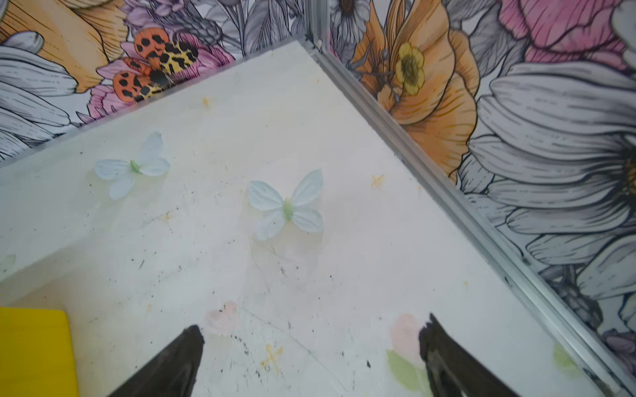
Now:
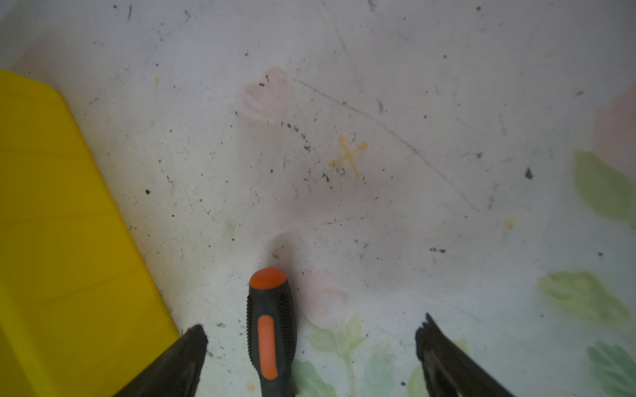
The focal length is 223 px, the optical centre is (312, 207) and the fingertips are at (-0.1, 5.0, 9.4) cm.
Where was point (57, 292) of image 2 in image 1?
out of view
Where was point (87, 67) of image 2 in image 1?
[98, 295]
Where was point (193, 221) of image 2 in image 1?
out of view
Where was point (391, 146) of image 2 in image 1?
[296, 350]
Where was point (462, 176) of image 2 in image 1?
[336, 367]
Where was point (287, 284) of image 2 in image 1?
out of view
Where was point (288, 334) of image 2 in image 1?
out of view
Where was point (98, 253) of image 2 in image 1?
out of view
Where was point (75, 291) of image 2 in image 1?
out of view
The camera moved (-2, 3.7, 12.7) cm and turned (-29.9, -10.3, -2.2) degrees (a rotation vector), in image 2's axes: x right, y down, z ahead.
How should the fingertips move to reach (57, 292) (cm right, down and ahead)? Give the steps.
Same point in image 1: out of view, so can't triangulate
Depth by eye ≈ 11.5 cm
Right of the camera ≈ -13.2 cm
Down from the camera ≈ 4.1 cm
From the fingertips = (right, down, depth) − fingertips = (-13.2, 4.1, 11.5) − (-0.1, 5.0, 9.4) = (-13.1, -0.9, 2.1) cm
Between the fingers? no
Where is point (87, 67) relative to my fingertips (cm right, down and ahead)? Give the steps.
Same point in image 1: (98, 295)
Lens distortion: small, but non-square pixels can throw off triangulation
Depth by eye ≈ 16.8 cm
Right of the camera ≈ -16.9 cm
Down from the camera ≈ -9.9 cm
From the fingertips = (right, down, depth) − fingertips = (-16.9, -9.9, 16.8) − (-0.1, 5.0, 9.4) = (-16.8, -14.9, 7.4) cm
Between the fingers? no
